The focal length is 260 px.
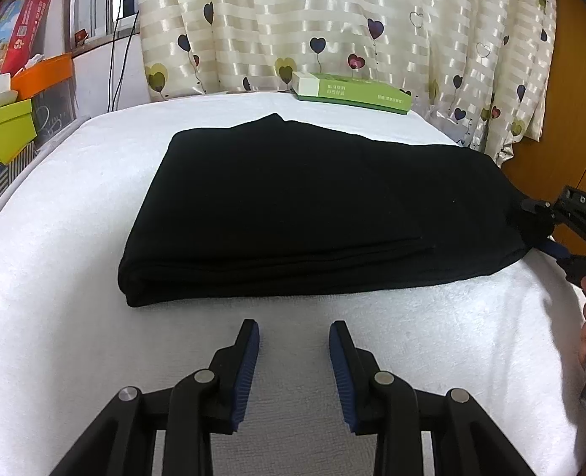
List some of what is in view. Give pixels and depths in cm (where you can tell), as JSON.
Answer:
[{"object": "wooden cabinet", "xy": [584, 98]}, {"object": "white towel-covered table", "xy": [65, 266]}, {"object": "green box", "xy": [352, 92], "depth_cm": 44.0}, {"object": "heart-print curtain", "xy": [339, 22]}]

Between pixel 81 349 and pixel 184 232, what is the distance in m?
0.095

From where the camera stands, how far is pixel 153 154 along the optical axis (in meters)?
0.255

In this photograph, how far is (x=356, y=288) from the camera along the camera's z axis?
143 millimetres

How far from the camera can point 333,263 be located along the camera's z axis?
0.487 feet

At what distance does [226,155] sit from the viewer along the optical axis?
216 millimetres

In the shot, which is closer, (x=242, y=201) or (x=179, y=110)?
(x=242, y=201)

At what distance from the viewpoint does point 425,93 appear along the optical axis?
63.9 centimetres

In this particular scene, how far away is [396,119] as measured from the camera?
43.8 cm

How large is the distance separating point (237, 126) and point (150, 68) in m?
0.392

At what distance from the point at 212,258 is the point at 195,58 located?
0.589m

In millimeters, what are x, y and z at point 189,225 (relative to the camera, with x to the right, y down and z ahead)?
(-64, -8, 151)

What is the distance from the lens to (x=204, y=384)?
0.068 metres

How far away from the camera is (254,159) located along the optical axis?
0.214 metres

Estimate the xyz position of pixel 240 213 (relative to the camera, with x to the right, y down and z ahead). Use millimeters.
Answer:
(-33, -16, 164)

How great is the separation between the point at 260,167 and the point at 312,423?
0.184m

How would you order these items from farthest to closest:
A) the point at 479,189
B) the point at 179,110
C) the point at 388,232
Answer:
the point at 179,110, the point at 479,189, the point at 388,232

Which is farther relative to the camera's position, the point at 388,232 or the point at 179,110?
the point at 179,110
